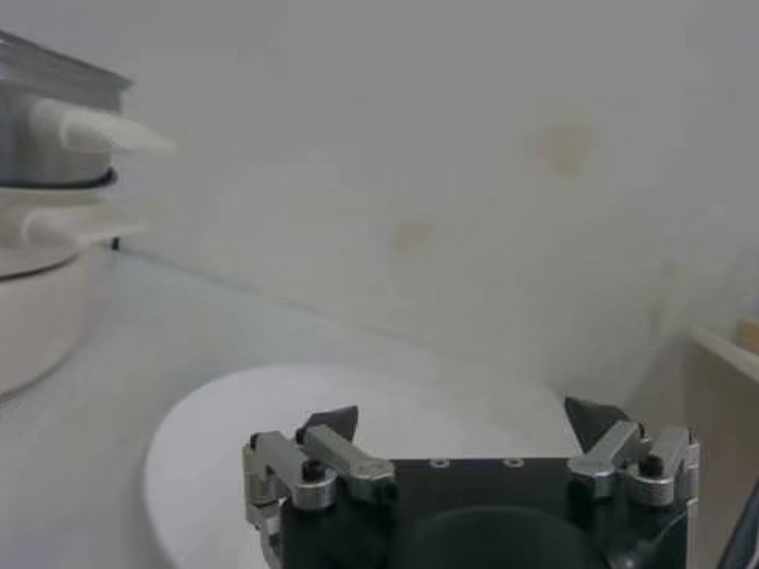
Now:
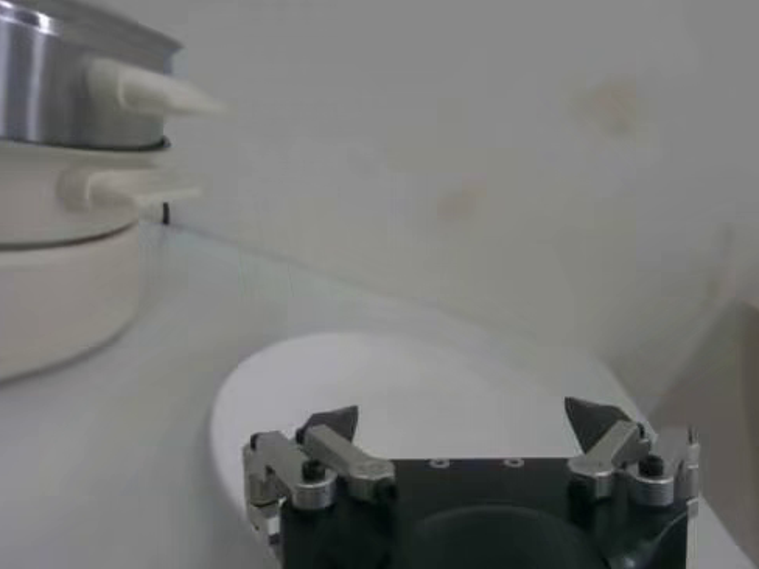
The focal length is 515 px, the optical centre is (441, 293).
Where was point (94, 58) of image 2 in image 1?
[37, 99]
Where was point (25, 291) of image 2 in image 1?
out of view
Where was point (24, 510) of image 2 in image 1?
out of view
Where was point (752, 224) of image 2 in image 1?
[690, 261]
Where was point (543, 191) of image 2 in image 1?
[495, 226]
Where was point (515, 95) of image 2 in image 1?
[468, 134]
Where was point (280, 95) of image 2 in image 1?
[237, 125]
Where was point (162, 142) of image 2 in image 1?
[108, 177]
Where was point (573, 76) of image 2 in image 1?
[523, 118]
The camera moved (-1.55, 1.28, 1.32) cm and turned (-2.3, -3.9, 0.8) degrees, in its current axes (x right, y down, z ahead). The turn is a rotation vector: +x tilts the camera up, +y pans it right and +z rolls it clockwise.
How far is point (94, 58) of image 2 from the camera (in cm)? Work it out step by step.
In image 1: (37, 99)
Lens distortion: small
Corrected for the turn = (37, 99) rotated by (2.3, 3.9, -0.8) degrees = (83, 91)
Disparity in y = 91 - 58 = 33 px
Pixels from centre = 91 - 293 = -202 px
Depth = (focal length · move down - pixels from centre · move ahead) / disparity = (515 · 1.28 - (-202) · 1.32) / 33 = (659.2 - (-266.64)) / 33 = 925.84 / 33 = 28.1 cm
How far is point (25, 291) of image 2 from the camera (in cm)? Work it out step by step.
In image 1: out of view, so can't triangulate
Depth by eye ≈ 29.0 cm
